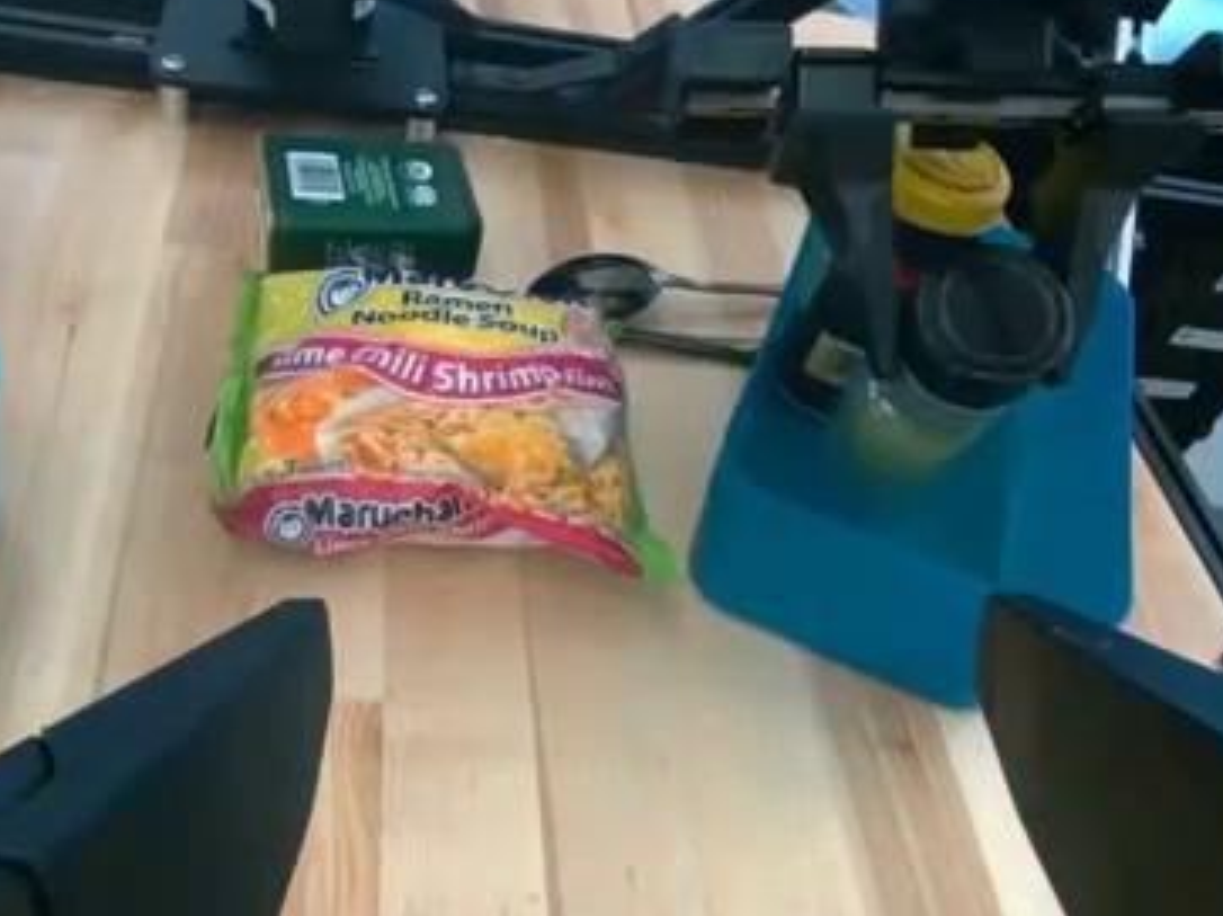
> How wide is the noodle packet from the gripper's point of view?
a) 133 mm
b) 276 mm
a
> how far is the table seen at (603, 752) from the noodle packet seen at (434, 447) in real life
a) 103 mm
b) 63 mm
a
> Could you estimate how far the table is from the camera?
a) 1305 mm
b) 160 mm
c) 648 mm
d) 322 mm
d
